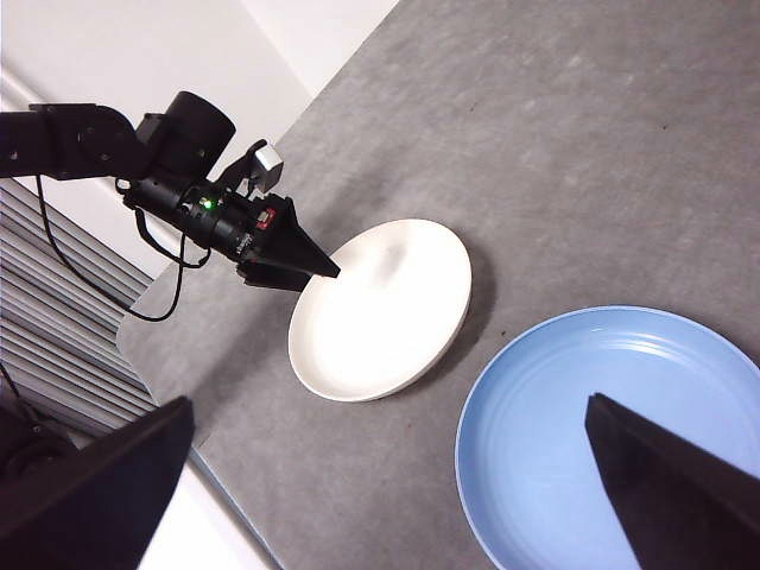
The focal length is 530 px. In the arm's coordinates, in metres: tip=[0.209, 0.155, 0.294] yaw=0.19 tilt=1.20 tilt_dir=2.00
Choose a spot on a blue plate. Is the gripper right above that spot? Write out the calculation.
Blue plate: at (549, 434)
Spot straight below the gripper: below the picture
Gap right in the picture ≈ -0.024 m
Gap up in the picture ≈ 0.117 m
Picture right, in the arm's axes = (cos(yaw), sin(yaw)) = (cos(0.19), sin(0.19)) = (0.982, 0.189)
Picture up, in the arm's axes = (-sin(yaw), cos(yaw)) = (-0.189, 0.982)
Move = gap right × picture right + gap up × picture up = -0.024 × (0.982, 0.189) + 0.117 × (-0.189, 0.982) = (-0.046, 0.110) m
Goal = tip + move = (0.209, 0.155) + (-0.046, 0.110) = (0.163, 0.265) m
Distance to move = √((-0.046)² + 0.110²) = 0.119 m
Lined up (within 0.02 m)? 0.119 ≥ 0.02, so no
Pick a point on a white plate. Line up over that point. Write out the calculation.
White plate: at (380, 309)
Spot straight below the gripper: below the picture
Gap right in the picture ≈ -0.156 m
Gap up in the picture ≈ 0.279 m
Picture right, in the arm's axes = (cos(yaw), sin(yaw)) = (cos(0.19), sin(0.19)) = (0.982, 0.189)
Picture up, in the arm's axes = (-sin(yaw), cos(yaw)) = (-0.189, 0.982)
Move = gap right × picture right + gap up × picture up = -0.156 × (0.982, 0.189) + 0.279 × (-0.189, 0.982) = (-0.206, 0.244) m
Goal = tip + move = (0.209, 0.155) + (-0.206, 0.244) = (0.003, 0.399) m
Distance to move = √((-0.206)² + 0.244²) = 0.319 m
Lined up to begin with (within 0.02 m)? 0.319 ≥ 0.02, so no
